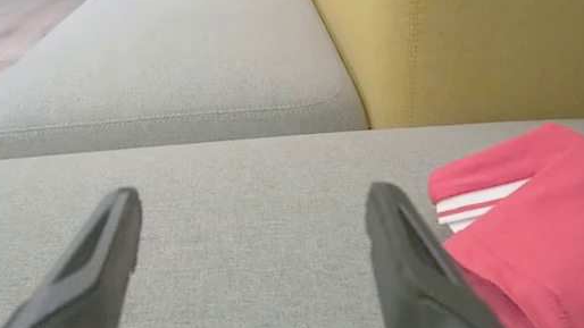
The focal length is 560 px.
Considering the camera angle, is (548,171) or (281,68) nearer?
(548,171)

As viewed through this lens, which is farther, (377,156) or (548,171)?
(377,156)

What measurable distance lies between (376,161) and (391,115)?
0.247 metres

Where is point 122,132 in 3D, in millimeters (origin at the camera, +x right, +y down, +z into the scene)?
(-214, -40, 689)

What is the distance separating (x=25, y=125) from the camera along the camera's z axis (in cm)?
69.4

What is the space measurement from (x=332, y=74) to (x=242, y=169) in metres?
0.354

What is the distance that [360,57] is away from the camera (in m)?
0.792

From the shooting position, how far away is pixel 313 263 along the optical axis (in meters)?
0.347

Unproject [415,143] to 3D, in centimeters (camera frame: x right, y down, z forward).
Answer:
(10.9, -1.8, 51.1)

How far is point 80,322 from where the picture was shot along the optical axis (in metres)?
0.076

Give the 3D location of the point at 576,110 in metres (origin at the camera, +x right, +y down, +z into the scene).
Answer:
(0.322, -0.061, 0.660)

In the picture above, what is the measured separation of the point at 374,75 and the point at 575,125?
249mm

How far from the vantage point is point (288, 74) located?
761mm

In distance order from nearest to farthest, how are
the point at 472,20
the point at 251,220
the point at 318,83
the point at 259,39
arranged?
1. the point at 251,220
2. the point at 472,20
3. the point at 318,83
4. the point at 259,39

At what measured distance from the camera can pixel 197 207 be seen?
409mm

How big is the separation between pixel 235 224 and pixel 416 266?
11.96 inches

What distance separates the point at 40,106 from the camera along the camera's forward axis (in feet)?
2.344

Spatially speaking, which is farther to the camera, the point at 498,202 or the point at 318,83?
the point at 318,83

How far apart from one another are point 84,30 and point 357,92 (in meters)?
0.515

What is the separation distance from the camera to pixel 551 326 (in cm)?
22.1

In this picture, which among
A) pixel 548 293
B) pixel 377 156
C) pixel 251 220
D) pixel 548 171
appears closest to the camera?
pixel 548 293

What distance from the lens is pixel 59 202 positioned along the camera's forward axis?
43.0 cm

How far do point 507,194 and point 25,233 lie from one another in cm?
32.1
